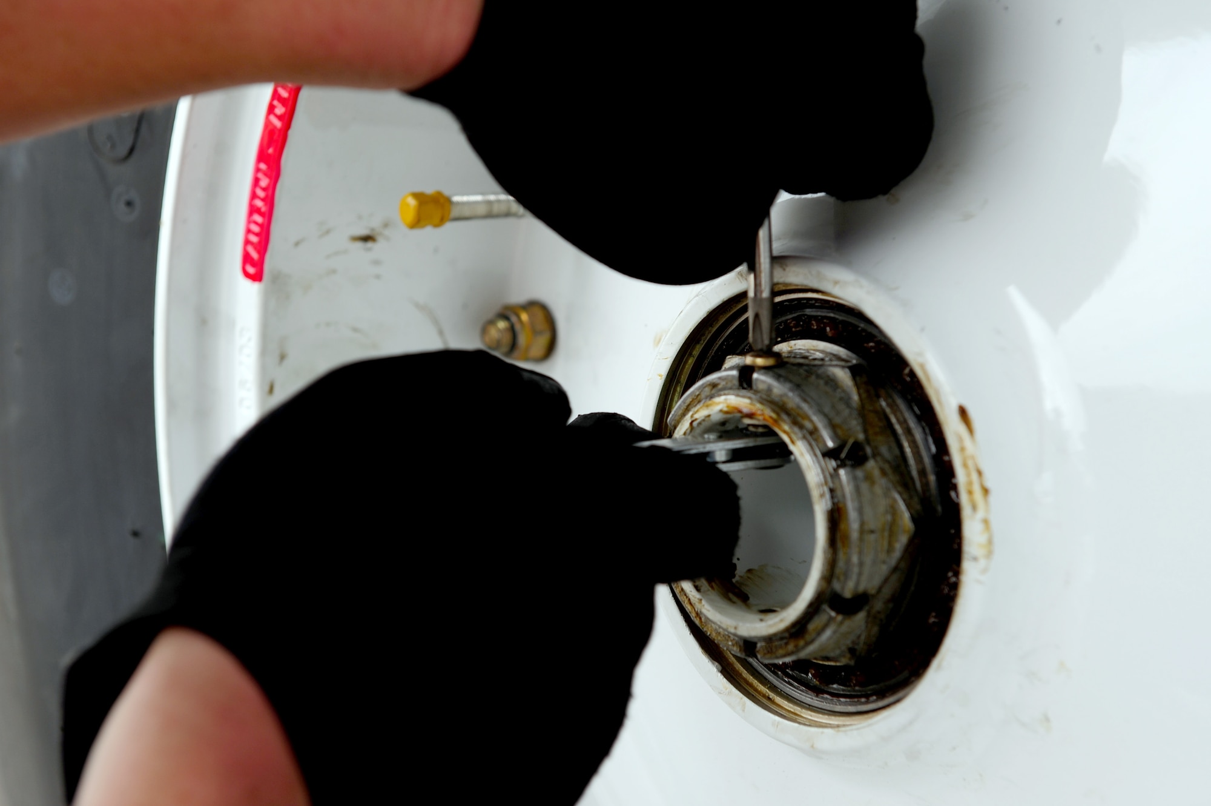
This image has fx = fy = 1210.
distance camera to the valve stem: 0.316 m
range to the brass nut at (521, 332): 0.345 m
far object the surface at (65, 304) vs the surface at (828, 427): the surface at (65, 304)
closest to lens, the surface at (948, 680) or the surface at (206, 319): the surface at (948, 680)
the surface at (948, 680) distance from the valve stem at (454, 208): 0.172 m
